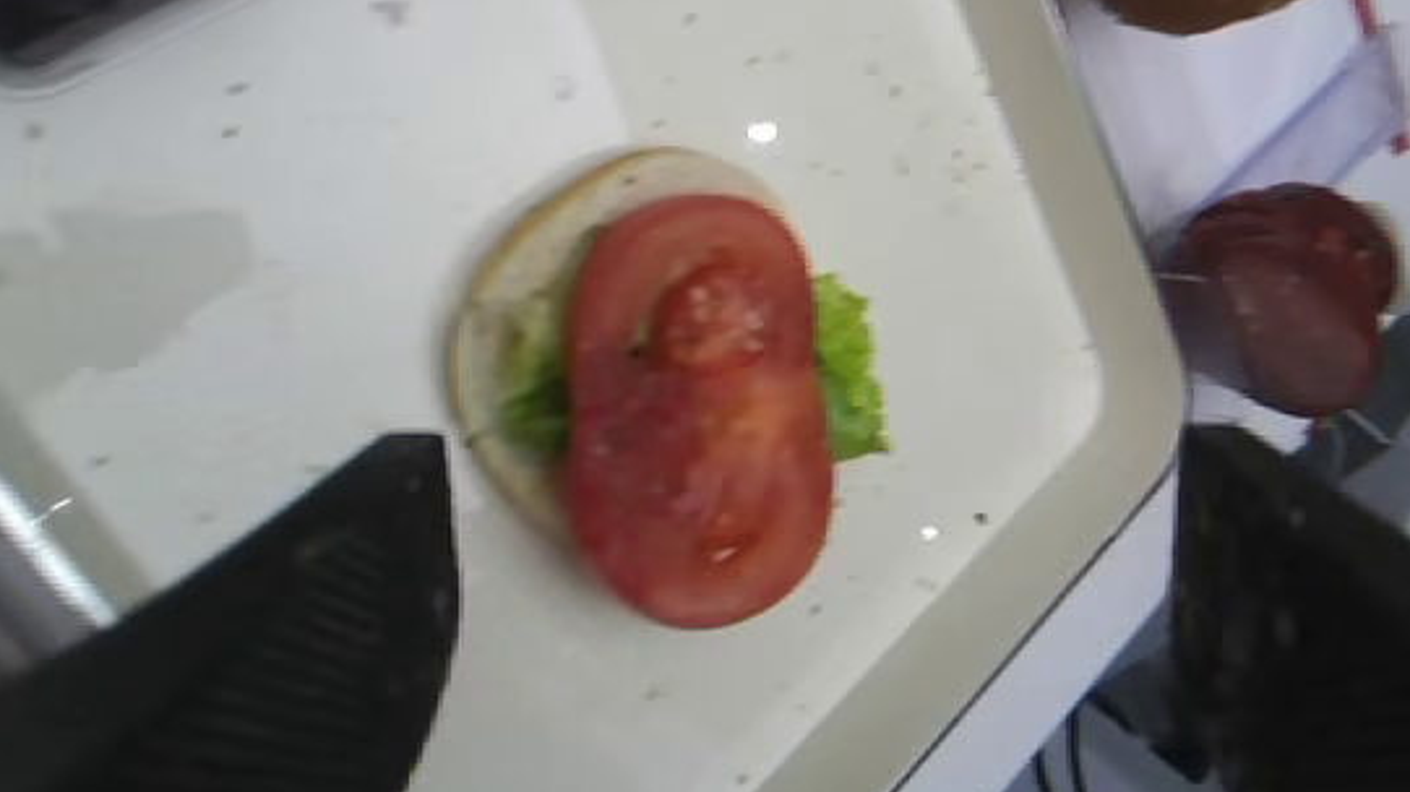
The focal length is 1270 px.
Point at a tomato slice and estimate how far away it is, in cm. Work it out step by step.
Position in the image: (697, 459)
Edge pixels: (699, 199), (699, 626)
Size in pixels = 626 - 199 = 427 px
Physical size: about 8.9 cm
Depth = focal length * physical size / size in pixels = 1270 * 8.9 / 427 = 26.5 cm
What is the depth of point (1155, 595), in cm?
41.3
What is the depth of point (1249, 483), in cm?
10.3
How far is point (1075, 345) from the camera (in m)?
0.378
